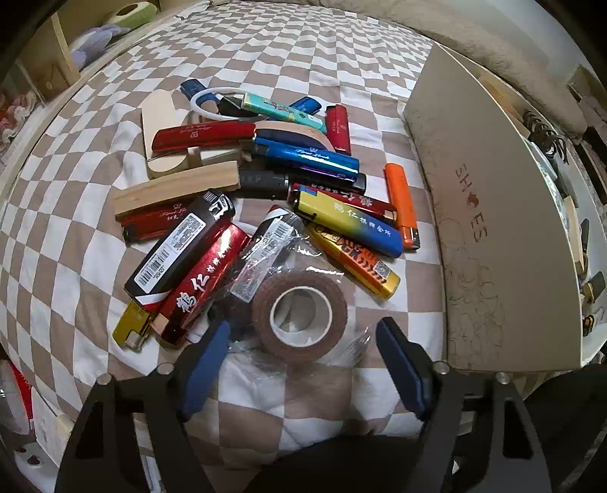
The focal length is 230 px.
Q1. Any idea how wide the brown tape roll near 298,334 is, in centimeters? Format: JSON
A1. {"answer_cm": 4.5}

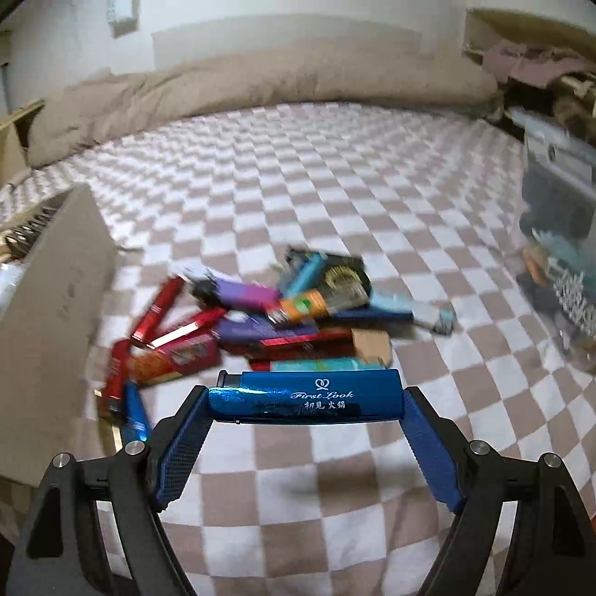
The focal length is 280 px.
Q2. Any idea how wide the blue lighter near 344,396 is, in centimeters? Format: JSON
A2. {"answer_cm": 2.1}

